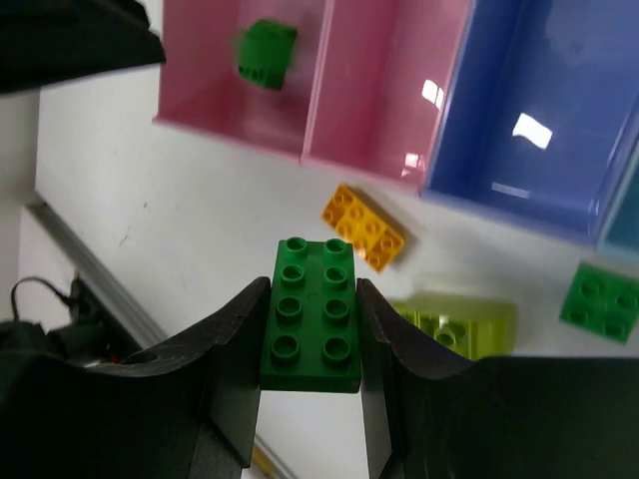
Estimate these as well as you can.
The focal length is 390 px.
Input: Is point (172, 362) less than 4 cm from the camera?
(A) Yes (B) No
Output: (B) No
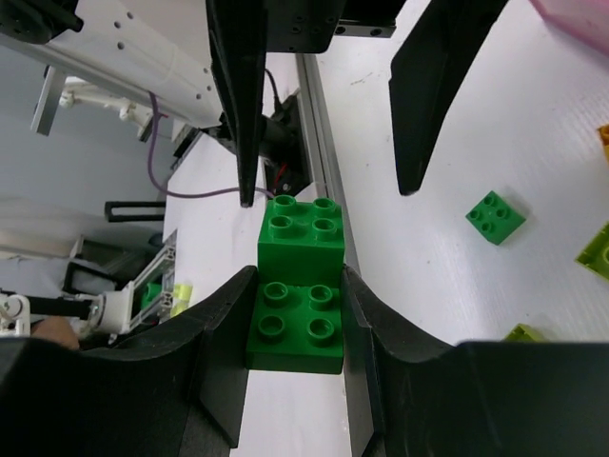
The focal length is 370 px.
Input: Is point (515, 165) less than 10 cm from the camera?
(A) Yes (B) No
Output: (B) No
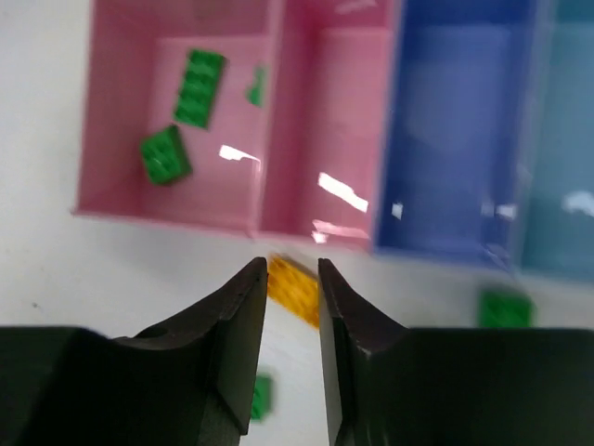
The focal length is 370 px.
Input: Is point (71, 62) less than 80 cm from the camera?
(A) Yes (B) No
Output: (A) Yes
